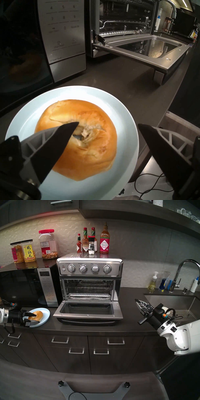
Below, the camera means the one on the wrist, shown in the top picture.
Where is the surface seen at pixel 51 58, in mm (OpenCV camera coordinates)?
(-88, -75, 172)

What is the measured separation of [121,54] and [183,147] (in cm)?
18.6

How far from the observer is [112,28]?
0.375 m

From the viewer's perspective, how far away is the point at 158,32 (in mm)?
1075

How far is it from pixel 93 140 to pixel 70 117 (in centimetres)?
3.6

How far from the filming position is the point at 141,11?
37.0cm

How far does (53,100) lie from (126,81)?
6.59 inches

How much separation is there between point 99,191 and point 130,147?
6.3cm

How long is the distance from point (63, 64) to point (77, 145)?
0.164m

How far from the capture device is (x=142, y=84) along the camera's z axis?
9.26 inches

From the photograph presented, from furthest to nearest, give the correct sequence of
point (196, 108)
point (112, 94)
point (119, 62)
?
point (196, 108) > point (119, 62) > point (112, 94)

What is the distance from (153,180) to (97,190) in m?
0.897

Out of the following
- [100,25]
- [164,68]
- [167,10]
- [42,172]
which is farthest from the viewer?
[167,10]

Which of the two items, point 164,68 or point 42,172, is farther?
point 164,68

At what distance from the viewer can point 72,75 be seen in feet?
0.741

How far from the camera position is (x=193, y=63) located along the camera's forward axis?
74.1 cm

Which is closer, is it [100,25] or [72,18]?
[72,18]

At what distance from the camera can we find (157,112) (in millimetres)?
176

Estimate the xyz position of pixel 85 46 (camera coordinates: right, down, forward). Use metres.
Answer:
(-0.032, -0.117, 0.208)

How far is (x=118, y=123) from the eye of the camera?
149mm

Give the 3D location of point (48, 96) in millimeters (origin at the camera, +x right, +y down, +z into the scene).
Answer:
(-90, -6, 171)

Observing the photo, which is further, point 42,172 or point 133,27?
point 133,27

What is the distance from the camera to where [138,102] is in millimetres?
192
